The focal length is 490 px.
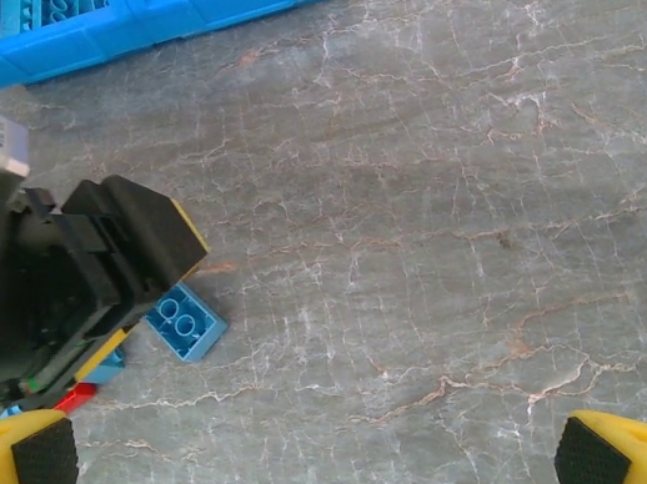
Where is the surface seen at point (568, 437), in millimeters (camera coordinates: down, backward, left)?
(37, -91, -46)

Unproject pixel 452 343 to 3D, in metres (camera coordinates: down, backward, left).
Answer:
(0.060, -0.288, -0.076)

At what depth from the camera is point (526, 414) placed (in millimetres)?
269

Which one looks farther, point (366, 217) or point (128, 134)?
point (128, 134)

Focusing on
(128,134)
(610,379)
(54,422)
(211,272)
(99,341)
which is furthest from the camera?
(128,134)

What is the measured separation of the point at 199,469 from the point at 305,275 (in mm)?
137

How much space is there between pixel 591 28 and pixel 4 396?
0.397 meters

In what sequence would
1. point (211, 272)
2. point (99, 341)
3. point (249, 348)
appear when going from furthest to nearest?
point (211, 272) > point (249, 348) > point (99, 341)

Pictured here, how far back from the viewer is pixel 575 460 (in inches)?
3.46

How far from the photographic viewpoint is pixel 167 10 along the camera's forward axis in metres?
0.348

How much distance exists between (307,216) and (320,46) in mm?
138

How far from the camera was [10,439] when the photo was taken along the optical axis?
0.246 ft

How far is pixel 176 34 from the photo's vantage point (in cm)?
37.0

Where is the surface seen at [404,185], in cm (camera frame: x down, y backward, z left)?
(-3.7, -32.4, -5.3)

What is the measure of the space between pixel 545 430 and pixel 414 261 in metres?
0.119

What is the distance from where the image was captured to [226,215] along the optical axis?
34.3 centimetres

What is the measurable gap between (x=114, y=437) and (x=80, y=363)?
0.455ft

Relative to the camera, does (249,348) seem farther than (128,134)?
No

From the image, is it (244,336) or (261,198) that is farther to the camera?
(261,198)

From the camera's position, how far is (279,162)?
348 millimetres

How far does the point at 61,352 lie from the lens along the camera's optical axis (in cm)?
18.2

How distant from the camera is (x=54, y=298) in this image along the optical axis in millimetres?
174

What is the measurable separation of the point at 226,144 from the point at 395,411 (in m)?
0.220
